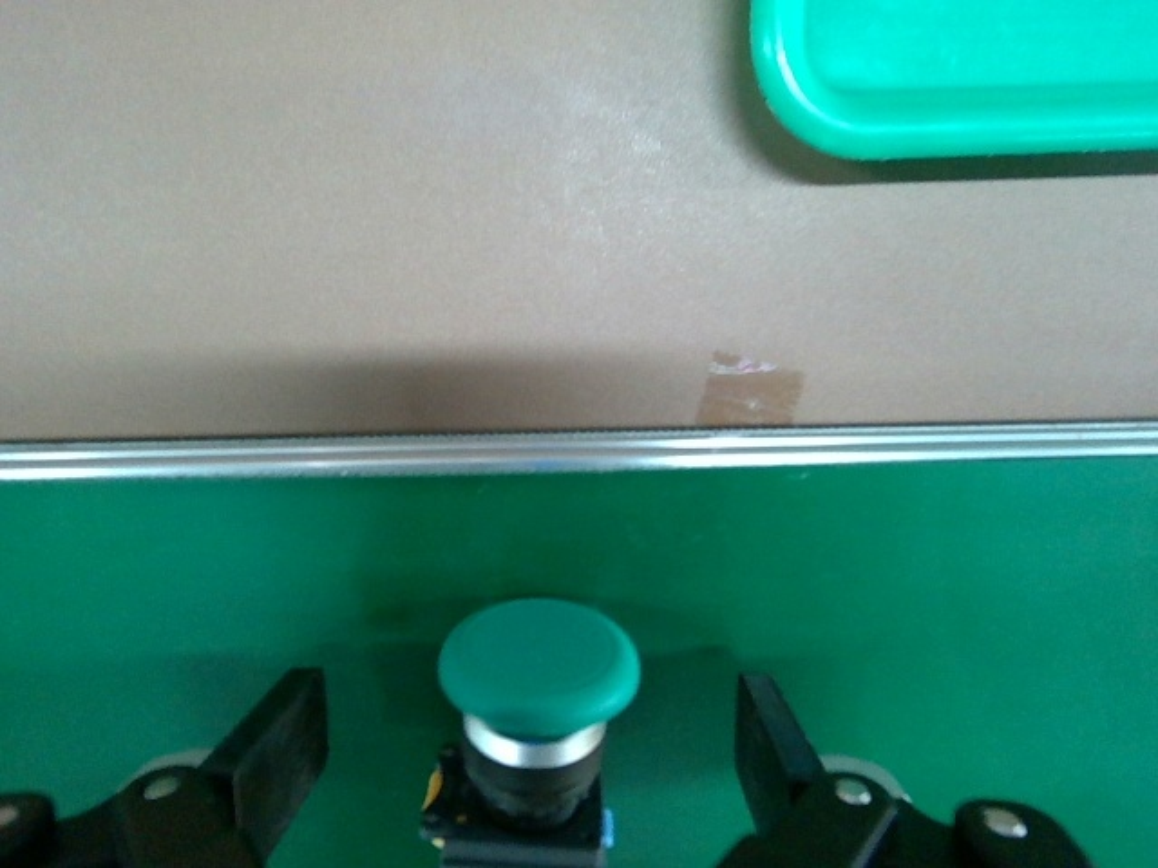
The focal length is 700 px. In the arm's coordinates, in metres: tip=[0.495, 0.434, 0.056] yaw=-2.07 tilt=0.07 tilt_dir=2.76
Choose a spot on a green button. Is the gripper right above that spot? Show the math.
Green button: at (538, 666)
Going straight down, the gripper lands at: (537, 691)
Gap right in the picture ≈ 0.001 m
Gap up in the picture ≈ 0.022 m
Picture right, in the arm's axes = (cos(yaw), sin(yaw)) = (cos(-2.07), sin(-2.07)) = (-0.479, -0.878)
Picture up, in the arm's axes = (-sin(yaw), cos(yaw)) = (0.878, -0.479)
Move = gap right × picture right + gap up × picture up = 0.001 × (-0.479, -0.878) + 0.022 × (0.878, -0.479) = (0.019, -0.011) m
Target = tip + move = (0.495, 0.434) + (0.019, -0.011) = (0.514, 0.423) m
Length of the move = √(0.019² + (-0.011)²) = 0.022 m
Lined up (within 0.02 m)? 0.022 ≥ 0.02, so no
